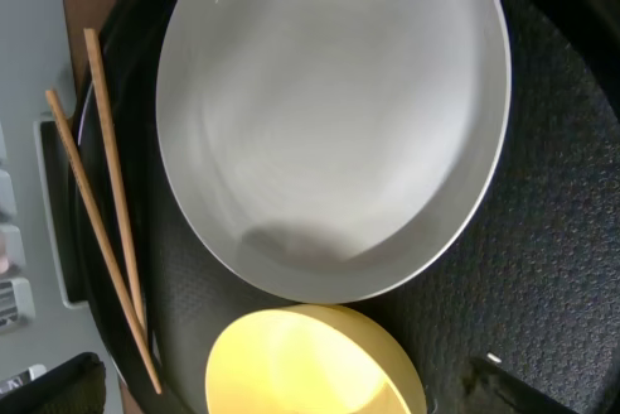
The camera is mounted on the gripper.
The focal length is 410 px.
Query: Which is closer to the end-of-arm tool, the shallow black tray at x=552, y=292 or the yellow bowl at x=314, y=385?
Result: the shallow black tray
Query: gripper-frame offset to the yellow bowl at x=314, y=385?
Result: right by 2.0 cm; down by 11.2 cm; forward by 10.7 cm
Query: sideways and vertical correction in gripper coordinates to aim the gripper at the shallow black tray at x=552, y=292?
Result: right by 11.2 cm; down by 2.2 cm
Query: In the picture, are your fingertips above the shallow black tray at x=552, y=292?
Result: no
